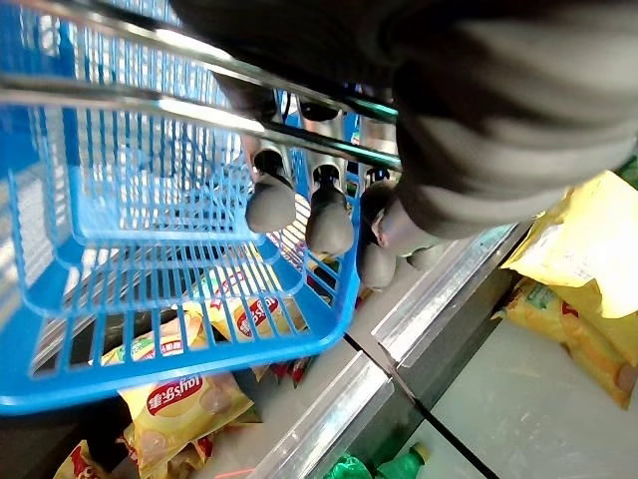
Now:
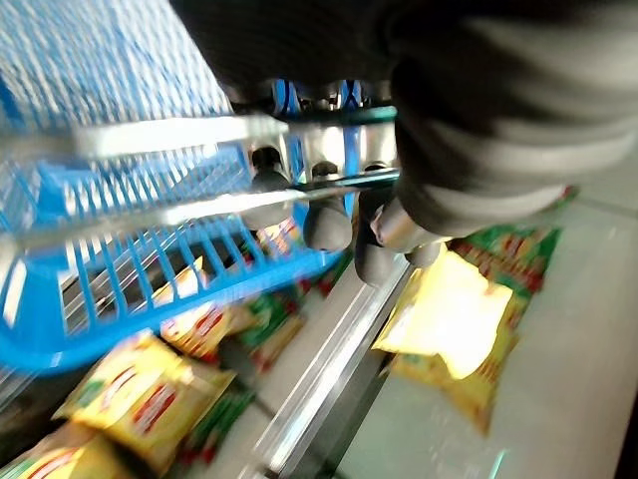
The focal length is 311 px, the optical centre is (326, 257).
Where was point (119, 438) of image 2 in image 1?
[216, 333]
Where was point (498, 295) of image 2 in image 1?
out of view
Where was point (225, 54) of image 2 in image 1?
on the gripper
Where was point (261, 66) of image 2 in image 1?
on the gripper
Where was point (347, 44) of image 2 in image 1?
on the gripper
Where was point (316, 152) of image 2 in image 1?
moved
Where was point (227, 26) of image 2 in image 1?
on the gripper
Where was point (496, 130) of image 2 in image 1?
on the gripper
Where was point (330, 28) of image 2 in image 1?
on the gripper
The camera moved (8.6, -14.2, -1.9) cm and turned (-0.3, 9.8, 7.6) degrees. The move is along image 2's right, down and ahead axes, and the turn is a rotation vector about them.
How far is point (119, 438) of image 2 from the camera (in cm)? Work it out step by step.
In image 1: (216, 333)
Lens distortion: small
Without the rotation = (216, 333) rotated by (0.3, -9.8, -7.6) degrees = (164, 356)
Shift in y = 356 - 438 = -82 px
Pixels from centre = 356 - 257 = 99 px
Depth = (focal length * move down - pixels from centre * move ahead) / shift = (311 * (-14.2) - 99 * (-1.9)) / (-82) = (-4416.2 - (-188.1)) / (-82) = -4228.1 / (-82) = 51.6 cm
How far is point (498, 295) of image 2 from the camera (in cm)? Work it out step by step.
In image 1: out of view, so can't triangulate
Depth: about 53.3 cm
